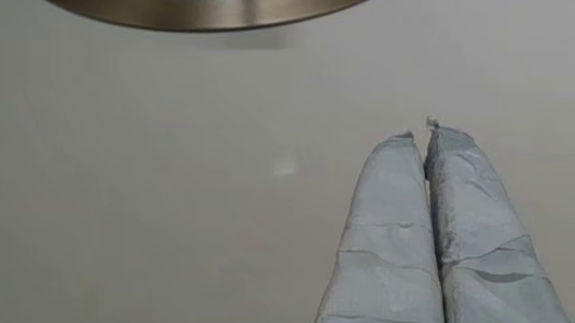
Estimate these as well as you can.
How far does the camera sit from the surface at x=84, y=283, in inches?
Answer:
11.6
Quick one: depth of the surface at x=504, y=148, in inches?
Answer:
12.9
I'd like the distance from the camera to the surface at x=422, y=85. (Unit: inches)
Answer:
14.3
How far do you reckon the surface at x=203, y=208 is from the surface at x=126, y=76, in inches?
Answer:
4.0
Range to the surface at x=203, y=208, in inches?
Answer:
12.4
